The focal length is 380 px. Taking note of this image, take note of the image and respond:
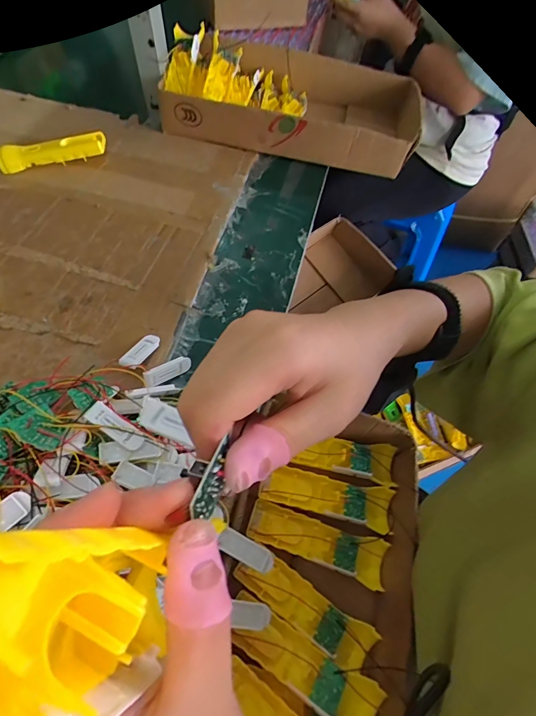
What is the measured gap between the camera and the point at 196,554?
11.3 centimetres

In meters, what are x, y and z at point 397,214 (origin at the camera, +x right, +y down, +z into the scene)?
(0.409, -0.452, 1.196)

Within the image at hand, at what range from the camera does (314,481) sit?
0.449 metres

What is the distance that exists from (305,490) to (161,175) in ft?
1.720

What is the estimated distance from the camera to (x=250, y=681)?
0.341 meters

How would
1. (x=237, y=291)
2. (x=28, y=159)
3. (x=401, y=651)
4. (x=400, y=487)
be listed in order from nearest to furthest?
(x=401, y=651) < (x=400, y=487) < (x=237, y=291) < (x=28, y=159)

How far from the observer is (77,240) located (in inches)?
20.70

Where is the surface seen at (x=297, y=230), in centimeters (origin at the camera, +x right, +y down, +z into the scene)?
(4.6, -19.6, 58.3)

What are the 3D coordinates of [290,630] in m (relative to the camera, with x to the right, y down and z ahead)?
(0.023, 0.274, 0.381)

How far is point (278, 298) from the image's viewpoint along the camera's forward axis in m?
0.513

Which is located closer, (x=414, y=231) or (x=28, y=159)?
(x=28, y=159)

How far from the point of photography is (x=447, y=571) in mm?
311

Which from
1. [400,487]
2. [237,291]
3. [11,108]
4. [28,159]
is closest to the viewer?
[400,487]

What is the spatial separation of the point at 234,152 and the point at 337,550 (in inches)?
24.48

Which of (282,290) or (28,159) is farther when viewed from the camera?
(28,159)

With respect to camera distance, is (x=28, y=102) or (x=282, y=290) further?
(x=28, y=102)

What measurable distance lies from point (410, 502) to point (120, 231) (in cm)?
52.1

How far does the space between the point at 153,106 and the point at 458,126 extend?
0.646 m

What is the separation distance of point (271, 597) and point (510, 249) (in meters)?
1.569

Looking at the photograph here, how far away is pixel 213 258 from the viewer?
531 mm

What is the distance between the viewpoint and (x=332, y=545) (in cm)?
42.0

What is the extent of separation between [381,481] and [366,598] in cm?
12.8

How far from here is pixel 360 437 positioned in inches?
18.83
